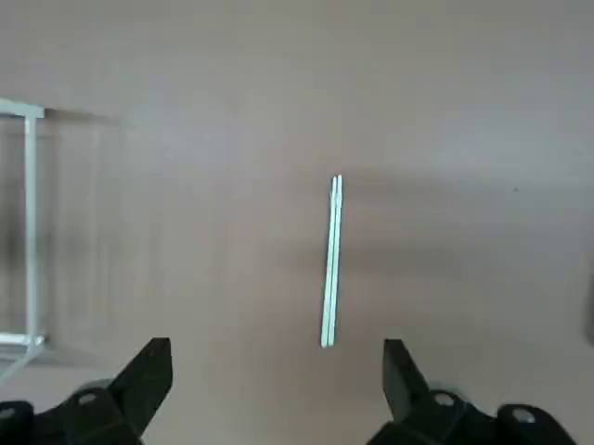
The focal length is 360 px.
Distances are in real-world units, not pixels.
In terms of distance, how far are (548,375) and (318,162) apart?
44.7 cm

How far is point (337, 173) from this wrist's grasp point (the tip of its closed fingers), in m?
0.326

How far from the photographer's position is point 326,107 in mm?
440

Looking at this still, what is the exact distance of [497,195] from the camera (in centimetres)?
46.4

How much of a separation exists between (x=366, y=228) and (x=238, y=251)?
6.63 inches

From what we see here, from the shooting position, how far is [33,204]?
44.7 centimetres

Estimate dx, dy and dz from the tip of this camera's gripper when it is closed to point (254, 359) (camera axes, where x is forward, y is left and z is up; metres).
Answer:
(0.337, 0.052, -0.130)

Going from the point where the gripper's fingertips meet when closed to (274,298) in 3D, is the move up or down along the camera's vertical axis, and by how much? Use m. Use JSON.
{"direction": "down", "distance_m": 0.043}

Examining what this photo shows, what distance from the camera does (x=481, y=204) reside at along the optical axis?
0.466 meters

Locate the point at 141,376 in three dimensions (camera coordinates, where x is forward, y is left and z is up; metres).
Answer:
(0.114, 0.050, -0.048)

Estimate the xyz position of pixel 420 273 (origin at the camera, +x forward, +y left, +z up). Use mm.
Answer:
(479, -163, -62)

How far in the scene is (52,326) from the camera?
47.7 centimetres

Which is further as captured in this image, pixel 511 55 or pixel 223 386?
pixel 223 386

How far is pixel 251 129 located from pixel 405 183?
205mm

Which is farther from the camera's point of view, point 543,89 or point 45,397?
point 45,397

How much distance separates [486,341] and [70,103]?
62.4 cm

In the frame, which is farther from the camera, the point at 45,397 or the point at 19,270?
the point at 45,397

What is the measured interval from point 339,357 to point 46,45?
53.3cm

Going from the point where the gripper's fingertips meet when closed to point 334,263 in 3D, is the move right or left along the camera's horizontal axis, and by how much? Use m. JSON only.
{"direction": "right", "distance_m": 0.055}

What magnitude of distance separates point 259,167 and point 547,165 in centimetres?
36.9

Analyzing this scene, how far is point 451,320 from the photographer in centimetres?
49.2

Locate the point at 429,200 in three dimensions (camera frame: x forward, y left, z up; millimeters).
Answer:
(463, -168, 35)

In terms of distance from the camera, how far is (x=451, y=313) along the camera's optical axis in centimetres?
49.0

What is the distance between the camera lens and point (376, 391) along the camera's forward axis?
1.663 feet

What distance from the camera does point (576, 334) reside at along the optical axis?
19.71 inches
